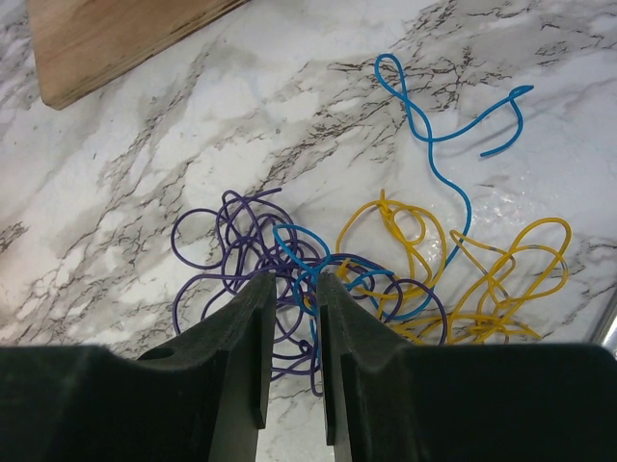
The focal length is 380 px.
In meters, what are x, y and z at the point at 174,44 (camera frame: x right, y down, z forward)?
(-0.097, -0.133, 0.265)

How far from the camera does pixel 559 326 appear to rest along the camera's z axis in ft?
0.562

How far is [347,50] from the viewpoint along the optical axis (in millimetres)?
223

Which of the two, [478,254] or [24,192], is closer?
[478,254]

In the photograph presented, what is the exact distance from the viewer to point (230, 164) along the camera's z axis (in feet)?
0.778

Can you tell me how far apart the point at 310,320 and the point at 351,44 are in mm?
161

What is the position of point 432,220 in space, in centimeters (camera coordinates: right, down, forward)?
(6.2, -0.6, 19.5)

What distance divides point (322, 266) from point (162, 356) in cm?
13.4

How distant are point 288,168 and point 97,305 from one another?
16.1cm

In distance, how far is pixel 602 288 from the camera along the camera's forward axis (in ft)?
0.552

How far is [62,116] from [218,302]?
20.1 centimetres

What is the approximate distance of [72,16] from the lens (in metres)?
0.283

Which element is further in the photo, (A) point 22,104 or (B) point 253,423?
(A) point 22,104

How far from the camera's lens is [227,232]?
231 millimetres

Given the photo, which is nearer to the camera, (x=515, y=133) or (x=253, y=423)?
(x=253, y=423)

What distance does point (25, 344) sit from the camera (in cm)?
27.2

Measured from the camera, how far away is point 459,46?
0.202m
